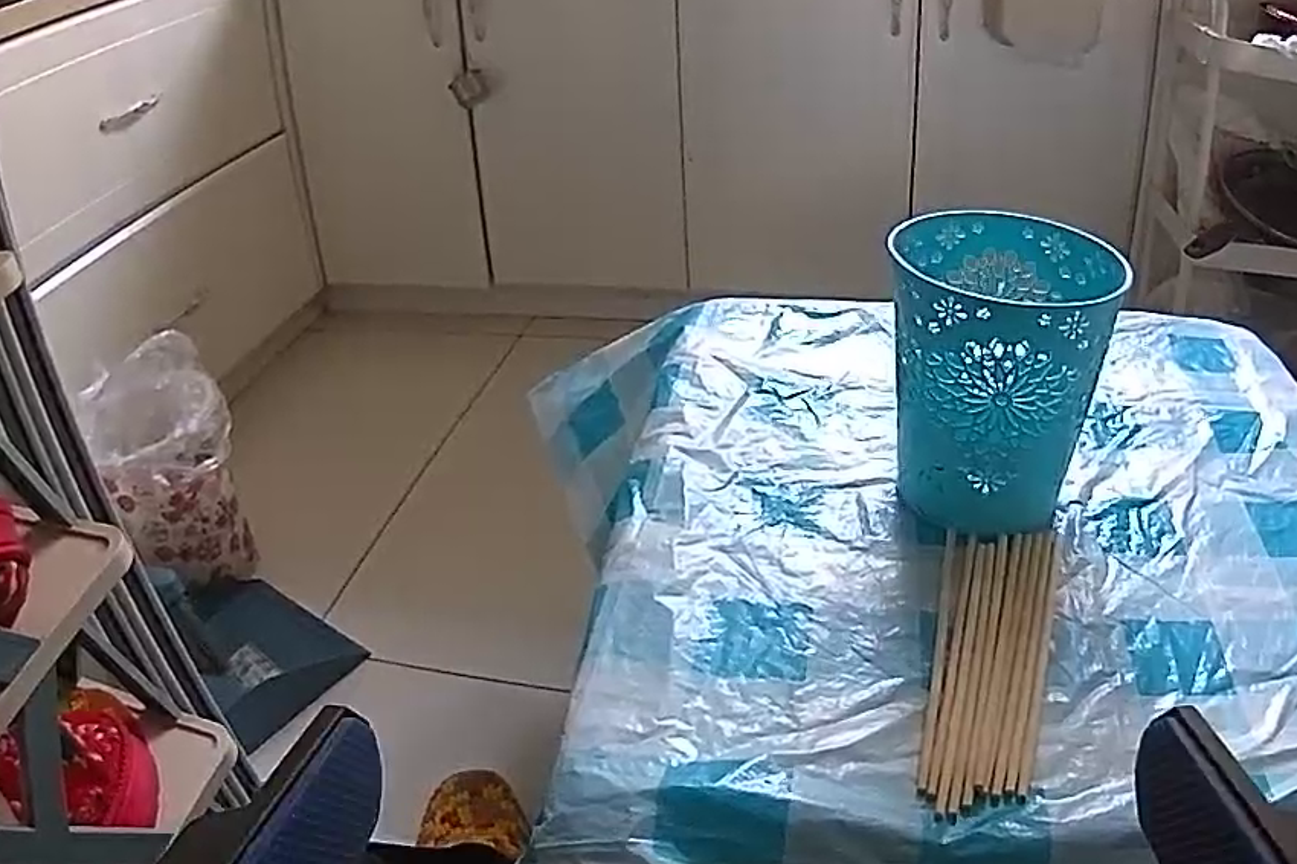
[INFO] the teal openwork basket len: 19.0 cm
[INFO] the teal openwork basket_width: 11.0 cm
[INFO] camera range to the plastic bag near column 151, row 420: 96.0 cm
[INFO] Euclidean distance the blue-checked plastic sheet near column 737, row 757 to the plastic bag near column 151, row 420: 92.4 cm
